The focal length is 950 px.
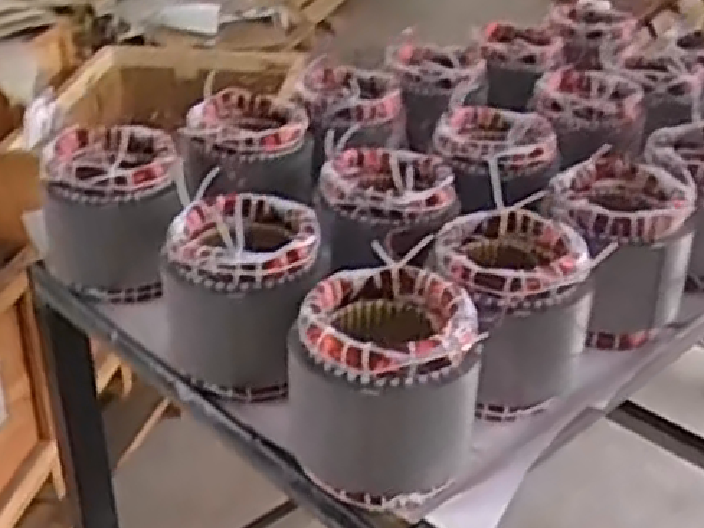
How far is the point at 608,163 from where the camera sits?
41.30 inches

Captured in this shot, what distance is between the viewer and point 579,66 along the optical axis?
1.369 m

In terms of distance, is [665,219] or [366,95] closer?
[665,219]

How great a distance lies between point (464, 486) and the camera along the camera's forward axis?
84.6 centimetres

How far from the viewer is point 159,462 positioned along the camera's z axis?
1920mm

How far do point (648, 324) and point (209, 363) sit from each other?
46.4 centimetres

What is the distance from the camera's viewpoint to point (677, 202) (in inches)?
38.44

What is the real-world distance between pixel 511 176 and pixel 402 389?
450 millimetres

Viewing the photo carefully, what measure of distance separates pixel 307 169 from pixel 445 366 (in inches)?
19.85

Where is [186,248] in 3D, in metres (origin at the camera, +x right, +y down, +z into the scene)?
(-0.149, -0.014, 0.862)

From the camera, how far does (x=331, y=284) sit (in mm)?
808

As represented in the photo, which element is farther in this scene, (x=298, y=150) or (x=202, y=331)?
(x=298, y=150)

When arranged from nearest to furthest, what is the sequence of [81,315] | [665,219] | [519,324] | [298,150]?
[519,324] < [665,219] < [81,315] < [298,150]

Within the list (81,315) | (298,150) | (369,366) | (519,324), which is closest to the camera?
(369,366)

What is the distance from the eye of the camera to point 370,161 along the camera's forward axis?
107.6 centimetres

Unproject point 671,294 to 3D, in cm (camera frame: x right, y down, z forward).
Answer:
(34.2, 3.2, 100.4)

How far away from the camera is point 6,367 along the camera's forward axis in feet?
5.323

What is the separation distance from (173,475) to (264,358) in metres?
1.133

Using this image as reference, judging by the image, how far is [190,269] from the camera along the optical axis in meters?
0.857

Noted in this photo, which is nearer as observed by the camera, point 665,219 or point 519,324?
point 519,324

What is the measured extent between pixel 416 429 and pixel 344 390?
0.248 feet

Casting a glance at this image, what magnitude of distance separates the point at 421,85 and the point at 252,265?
579 millimetres

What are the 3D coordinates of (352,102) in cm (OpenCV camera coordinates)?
(0.0, -20.9, 123.6)
